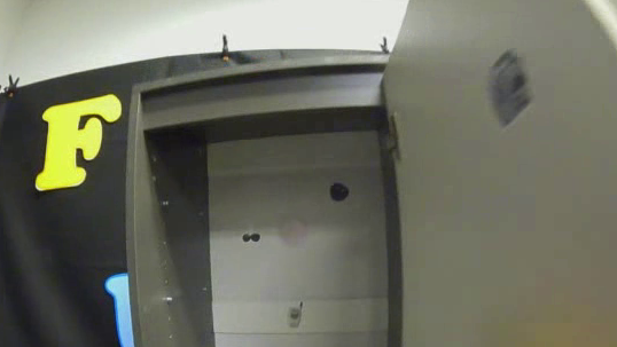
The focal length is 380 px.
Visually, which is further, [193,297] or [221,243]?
[221,243]

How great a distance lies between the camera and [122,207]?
0.852m

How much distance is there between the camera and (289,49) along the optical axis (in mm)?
1056

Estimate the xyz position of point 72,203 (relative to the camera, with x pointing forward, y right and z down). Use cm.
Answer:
(85.1, -61.4, 6.0)

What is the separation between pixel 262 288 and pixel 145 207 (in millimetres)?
326

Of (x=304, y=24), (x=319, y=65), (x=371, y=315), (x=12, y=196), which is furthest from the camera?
(x=304, y=24)

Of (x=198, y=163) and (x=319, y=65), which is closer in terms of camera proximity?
(x=319, y=65)

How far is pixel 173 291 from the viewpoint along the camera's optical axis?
525mm

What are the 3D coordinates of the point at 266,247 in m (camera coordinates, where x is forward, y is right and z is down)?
(0.718, -0.081, 0.166)

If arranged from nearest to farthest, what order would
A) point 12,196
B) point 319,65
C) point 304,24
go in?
point 319,65, point 12,196, point 304,24

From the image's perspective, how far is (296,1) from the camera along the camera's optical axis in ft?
3.887

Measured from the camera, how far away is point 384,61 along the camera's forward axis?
0.522m

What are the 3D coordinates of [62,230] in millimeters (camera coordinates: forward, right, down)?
(826, -641, 140)

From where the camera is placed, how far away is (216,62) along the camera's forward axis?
101.8cm

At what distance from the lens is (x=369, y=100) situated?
0.530m

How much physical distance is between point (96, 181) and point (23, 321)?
0.500 meters

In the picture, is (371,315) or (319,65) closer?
(319,65)

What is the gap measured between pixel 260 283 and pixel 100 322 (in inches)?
17.88

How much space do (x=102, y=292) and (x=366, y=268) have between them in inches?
25.04

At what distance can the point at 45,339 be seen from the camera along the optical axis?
0.721 meters

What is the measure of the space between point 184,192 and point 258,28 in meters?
0.775

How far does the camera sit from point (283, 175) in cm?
75.5

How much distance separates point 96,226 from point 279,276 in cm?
50.3
